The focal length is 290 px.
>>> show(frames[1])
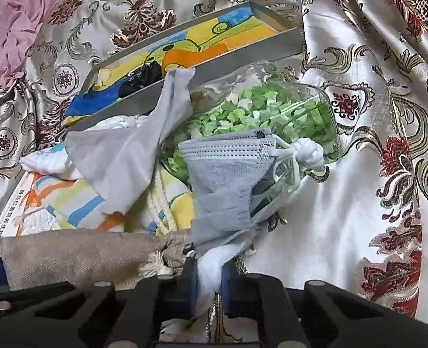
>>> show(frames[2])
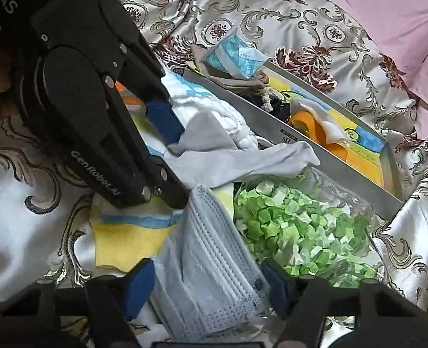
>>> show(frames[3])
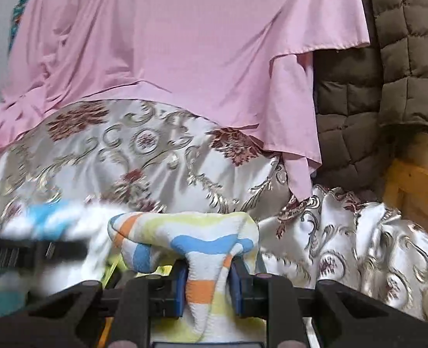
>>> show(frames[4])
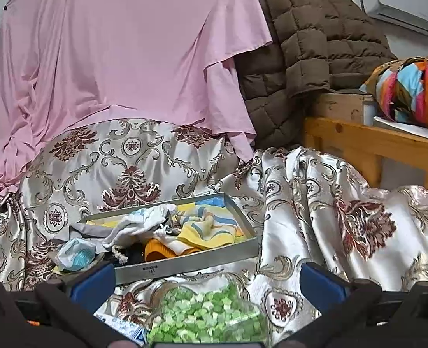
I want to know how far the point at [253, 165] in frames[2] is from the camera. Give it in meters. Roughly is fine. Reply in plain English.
In camera coordinates, the point at [253, 165] in frames[2] has a depth of 0.22 meters.

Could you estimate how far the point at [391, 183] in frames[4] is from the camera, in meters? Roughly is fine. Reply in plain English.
The estimated depth of the point at [391, 183] in frames[4] from the camera is 0.53 meters.

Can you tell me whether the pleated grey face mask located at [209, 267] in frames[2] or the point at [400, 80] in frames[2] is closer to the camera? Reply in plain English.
Checking the pleated grey face mask located at [209, 267] in frames[2] against the point at [400, 80] in frames[2], the one with less depth is the pleated grey face mask located at [209, 267] in frames[2].

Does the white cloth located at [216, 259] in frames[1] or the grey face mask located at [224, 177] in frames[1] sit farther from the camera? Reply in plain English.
As for the white cloth located at [216, 259] in frames[1] and the grey face mask located at [224, 177] in frames[1], the farther away is the grey face mask.

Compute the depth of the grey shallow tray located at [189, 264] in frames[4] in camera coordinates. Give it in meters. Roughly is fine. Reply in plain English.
The grey shallow tray located at [189, 264] in frames[4] is at a depth of 0.45 meters.

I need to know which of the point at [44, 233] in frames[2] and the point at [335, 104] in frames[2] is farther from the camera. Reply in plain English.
Out of the point at [44, 233] in frames[2] and the point at [335, 104] in frames[2], the one further from the camera is the point at [335, 104] in frames[2].

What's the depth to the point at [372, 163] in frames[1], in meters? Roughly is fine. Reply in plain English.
The camera sees the point at [372, 163] in frames[1] at a depth of 0.19 meters.

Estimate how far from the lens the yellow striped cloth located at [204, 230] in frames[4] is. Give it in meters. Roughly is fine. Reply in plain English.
The yellow striped cloth located at [204, 230] in frames[4] sits 0.50 meters from the camera.

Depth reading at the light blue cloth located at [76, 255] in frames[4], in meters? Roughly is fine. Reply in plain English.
Seen from the camera, the light blue cloth located at [76, 255] in frames[4] lies at a depth of 0.41 meters.

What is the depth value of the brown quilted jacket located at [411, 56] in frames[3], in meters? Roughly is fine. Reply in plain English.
The range from the camera to the brown quilted jacket located at [411, 56] in frames[3] is 0.42 meters.

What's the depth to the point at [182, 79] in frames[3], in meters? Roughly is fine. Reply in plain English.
From the lens, the point at [182, 79] in frames[3] is about 0.87 meters away.

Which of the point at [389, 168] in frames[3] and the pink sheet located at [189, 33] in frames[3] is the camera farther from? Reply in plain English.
Seen from the camera, of the point at [389, 168] in frames[3] and the pink sheet located at [189, 33] in frames[3] the further one is the pink sheet located at [189, 33] in frames[3].

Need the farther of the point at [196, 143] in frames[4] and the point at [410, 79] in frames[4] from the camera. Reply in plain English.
Seen from the camera, of the point at [196, 143] in frames[4] and the point at [410, 79] in frames[4] the further one is the point at [196, 143] in frames[4].

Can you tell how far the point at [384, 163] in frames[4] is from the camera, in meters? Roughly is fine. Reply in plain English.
The point at [384, 163] in frames[4] has a depth from the camera of 0.54 meters.

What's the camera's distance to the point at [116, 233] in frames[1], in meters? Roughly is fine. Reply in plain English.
The distance from the camera to the point at [116, 233] in frames[1] is 0.18 meters.

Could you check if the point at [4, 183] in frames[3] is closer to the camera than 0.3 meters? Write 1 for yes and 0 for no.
0

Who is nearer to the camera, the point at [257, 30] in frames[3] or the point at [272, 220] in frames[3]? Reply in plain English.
Of the two, the point at [257, 30] in frames[3] and the point at [272, 220] in frames[3], the one nearest the camera is the point at [272, 220] in frames[3].

